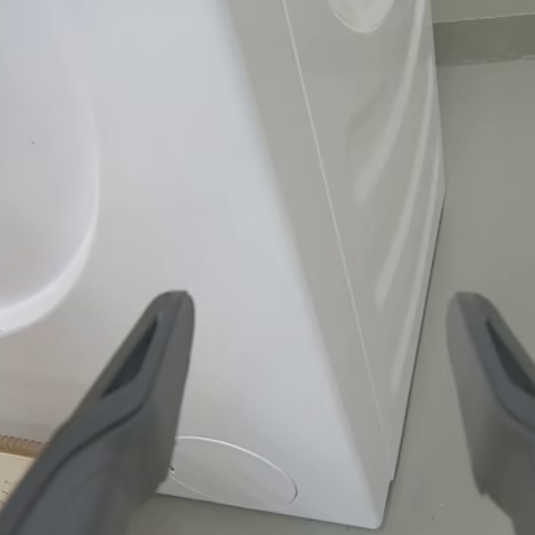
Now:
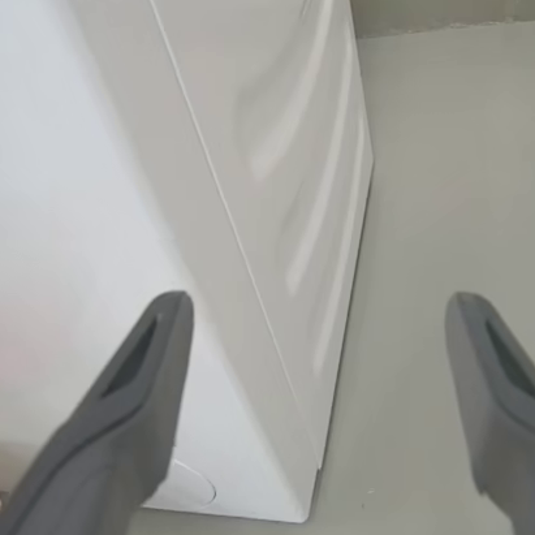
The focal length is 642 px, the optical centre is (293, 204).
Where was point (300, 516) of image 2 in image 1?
[374, 523]
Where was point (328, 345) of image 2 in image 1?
[405, 362]
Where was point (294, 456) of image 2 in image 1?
[375, 465]
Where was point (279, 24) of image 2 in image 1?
[379, 58]
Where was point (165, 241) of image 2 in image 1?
[292, 253]
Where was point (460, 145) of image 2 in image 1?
[532, 174]
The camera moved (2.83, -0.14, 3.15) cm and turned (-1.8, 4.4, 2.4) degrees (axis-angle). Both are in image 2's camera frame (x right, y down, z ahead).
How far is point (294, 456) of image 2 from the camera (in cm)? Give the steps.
Same point in image 1: (375, 465)
Lens distortion: small
Without the rotation = (375, 465) rotated by (1.8, -4.4, -2.4) degrees = (335, 437)
Parallax in x = 335 - 294 = 41 px
Pixels from centre = 335 - 293 = 42 px
Depth = (focal length * move right - pixels from centre * move ahead) / parallax = (642 * 2.83 - 42 * 3.15) / 41 = (1816.86 - 132.3) / 41 = 1684.56 / 41 = 41.1 cm
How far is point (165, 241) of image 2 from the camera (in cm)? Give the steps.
Same point in image 1: (292, 253)
Lens distortion: small
Without the rotation = (292, 253) rotated by (1.8, -4.4, -2.4) degrees = (244, 234)
Parallax in x = 244 - 165 = 79 px
Pixels from centre = 244 - 293 = -49 px
Depth = (focal length * move right - pixels from centre * move ahead) / parallax = (642 * 2.83 - (-49) * 3.15) / 79 = (1816.86 - (-154.35)) / 79 = 1971.21 / 79 = 25.0 cm
